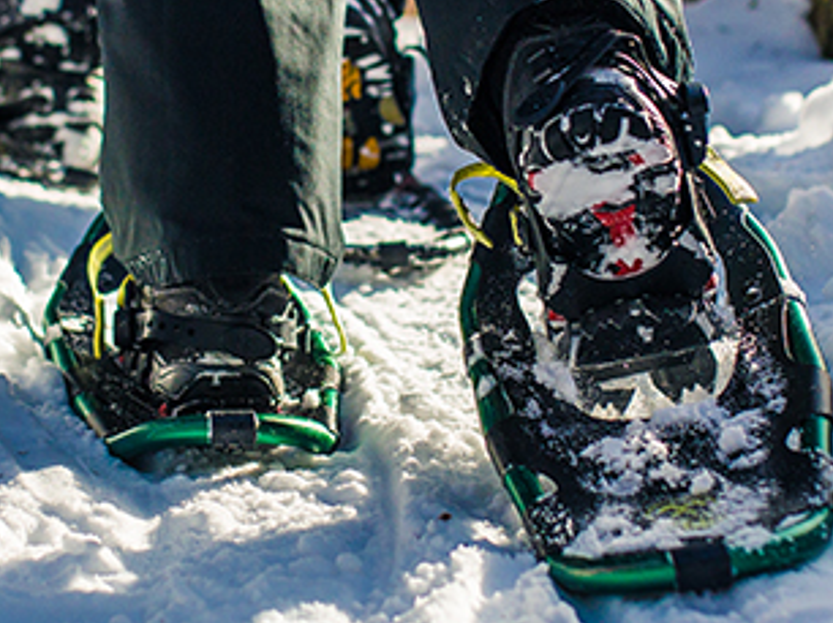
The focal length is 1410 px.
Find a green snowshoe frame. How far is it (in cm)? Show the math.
Location: (564, 428)
Opposite edges: (466, 297), (831, 520)
Apparent size = sqrt((831 - 466)^2 + (520 - 297)^2) = 428 px
True size: about 24.8 cm
Distance = focal length * true size / apparent size = 1410 * 24.8 / 428 = 81.7 cm
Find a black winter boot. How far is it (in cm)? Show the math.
Location: (616, 210)
Opposite edges: (564, 25), (668, 390)
Apparent size = sqrt((668 - 564)^2 + (390 - 25)^2) = 380 px
True size: about 20.8 cm
Distance = focal length * true size / apparent size = 1410 * 20.8 / 380 = 77.2 cm
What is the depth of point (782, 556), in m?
0.738
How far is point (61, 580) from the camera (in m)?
0.776
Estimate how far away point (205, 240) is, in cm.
88.9
